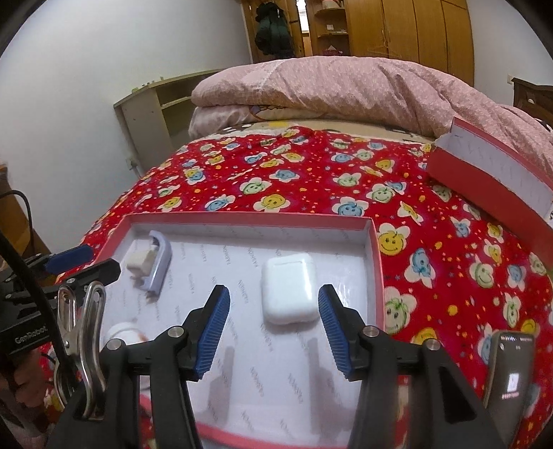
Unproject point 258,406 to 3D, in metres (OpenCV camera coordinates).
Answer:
(-0.012, 0.123, 0.111)

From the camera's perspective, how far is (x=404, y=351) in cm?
6.4

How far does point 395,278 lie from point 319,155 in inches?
10.10

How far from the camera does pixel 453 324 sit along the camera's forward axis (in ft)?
0.390

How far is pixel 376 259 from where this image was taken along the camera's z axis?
147 millimetres

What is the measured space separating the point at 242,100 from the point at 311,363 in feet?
2.355

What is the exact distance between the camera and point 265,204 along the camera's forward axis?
0.248 metres

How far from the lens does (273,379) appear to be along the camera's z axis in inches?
4.86

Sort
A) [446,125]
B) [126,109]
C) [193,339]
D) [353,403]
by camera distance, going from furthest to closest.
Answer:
[126,109], [446,125], [353,403], [193,339]

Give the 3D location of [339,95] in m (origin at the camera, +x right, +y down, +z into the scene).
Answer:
(0.175, -0.364, 0.522)

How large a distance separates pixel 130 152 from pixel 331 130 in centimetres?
139.4

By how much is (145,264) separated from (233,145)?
0.347 m

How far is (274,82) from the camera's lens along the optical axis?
1.905 feet

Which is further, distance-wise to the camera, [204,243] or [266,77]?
[266,77]

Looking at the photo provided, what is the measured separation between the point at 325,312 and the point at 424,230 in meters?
0.168

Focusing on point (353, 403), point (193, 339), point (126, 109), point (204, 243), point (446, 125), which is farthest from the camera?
point (126, 109)

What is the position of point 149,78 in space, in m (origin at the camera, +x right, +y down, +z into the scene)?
(-0.949, -1.119, 1.171)

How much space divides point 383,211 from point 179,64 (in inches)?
82.16

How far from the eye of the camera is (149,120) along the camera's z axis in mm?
1071

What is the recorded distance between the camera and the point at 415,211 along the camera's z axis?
21.8 cm

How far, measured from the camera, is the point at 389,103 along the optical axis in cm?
47.8

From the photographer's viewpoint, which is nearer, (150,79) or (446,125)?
(446,125)
